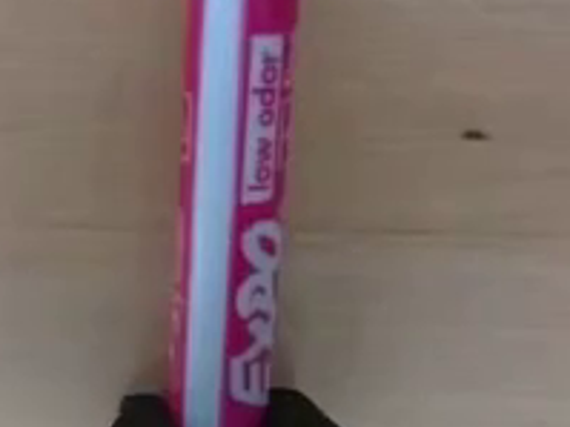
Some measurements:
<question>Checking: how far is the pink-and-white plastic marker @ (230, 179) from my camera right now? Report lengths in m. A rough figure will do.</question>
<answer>About 0.08 metres</answer>
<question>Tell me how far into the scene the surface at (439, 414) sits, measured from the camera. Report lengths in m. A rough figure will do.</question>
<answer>About 0.10 metres</answer>
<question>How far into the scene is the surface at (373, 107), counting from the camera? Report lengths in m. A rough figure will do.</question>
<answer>About 0.09 metres</answer>
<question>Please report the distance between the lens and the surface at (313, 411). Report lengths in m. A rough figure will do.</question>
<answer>About 0.09 metres</answer>
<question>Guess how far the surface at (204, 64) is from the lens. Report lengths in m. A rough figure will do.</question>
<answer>About 0.08 metres</answer>
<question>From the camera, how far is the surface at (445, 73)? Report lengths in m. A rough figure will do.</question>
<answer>About 0.09 metres</answer>
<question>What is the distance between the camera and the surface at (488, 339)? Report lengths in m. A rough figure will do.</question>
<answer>About 0.10 metres</answer>
